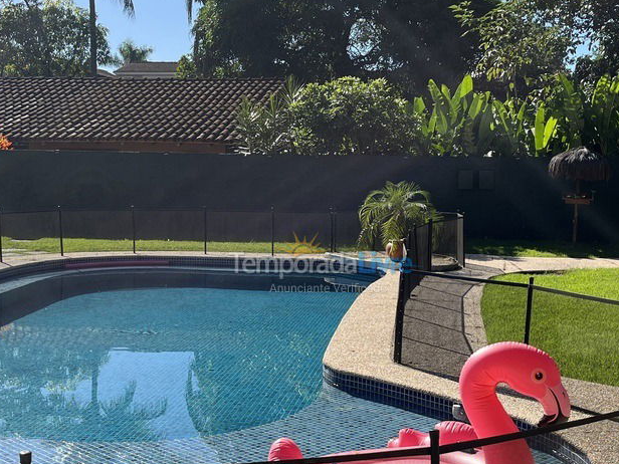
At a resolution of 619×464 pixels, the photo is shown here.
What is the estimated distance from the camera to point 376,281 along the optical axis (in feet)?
42.2

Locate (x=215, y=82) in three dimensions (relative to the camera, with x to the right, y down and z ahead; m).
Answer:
(-3.19, -5.09, 27.74)

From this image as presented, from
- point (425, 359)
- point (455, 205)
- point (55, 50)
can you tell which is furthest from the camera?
point (55, 50)

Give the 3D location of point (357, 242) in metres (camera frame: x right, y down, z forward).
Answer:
(1.02, 0.22, 17.45)

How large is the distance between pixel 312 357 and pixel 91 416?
2.86 m

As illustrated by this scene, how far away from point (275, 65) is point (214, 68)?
10.7 ft

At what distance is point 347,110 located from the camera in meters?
19.5

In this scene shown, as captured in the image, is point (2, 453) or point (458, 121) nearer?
point (2, 453)

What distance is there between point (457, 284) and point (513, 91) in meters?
15.4

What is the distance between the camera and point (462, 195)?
60.8 feet

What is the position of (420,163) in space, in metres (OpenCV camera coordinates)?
(2.55, -1.58, 18.60)

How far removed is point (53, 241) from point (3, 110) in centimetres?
1028

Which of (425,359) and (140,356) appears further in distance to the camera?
(140,356)

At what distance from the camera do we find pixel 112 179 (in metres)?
20.4

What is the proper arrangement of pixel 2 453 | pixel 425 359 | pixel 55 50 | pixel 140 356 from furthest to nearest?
pixel 55 50 > pixel 140 356 > pixel 425 359 > pixel 2 453

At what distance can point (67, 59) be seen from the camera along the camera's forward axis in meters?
48.3

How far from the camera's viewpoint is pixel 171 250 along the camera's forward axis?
16.2 metres

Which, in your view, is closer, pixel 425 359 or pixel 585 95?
pixel 425 359

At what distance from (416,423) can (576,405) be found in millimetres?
1321

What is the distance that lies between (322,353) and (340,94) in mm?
10901

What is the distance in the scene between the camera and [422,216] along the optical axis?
15744 millimetres

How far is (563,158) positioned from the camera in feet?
55.8

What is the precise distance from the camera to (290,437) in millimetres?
6819
